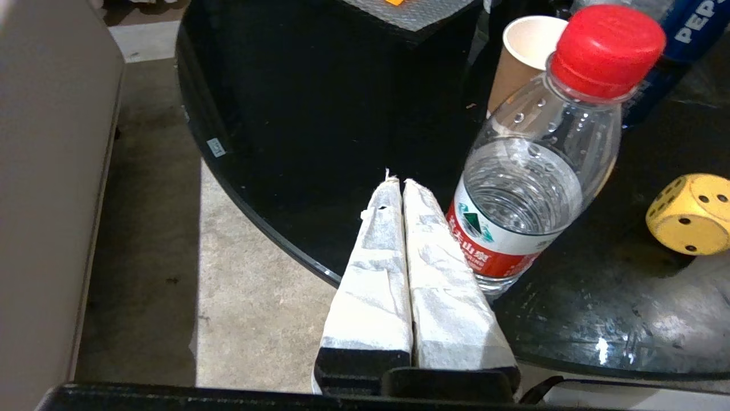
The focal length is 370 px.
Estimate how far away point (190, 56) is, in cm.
44.5
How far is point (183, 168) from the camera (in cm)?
89.8
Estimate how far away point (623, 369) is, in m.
0.271
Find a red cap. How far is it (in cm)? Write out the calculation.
Pixel: (608, 52)
Endpoints: (564, 29), (648, 71)
Size in pixels = sqrt((648 - 564)^2 + (71 - 29)^2) = 94 px
Actual size ≈ 3.2 cm
Distance = focal length * actual size / size in pixels = 370 * 3.2 / 94 = 12.6 cm
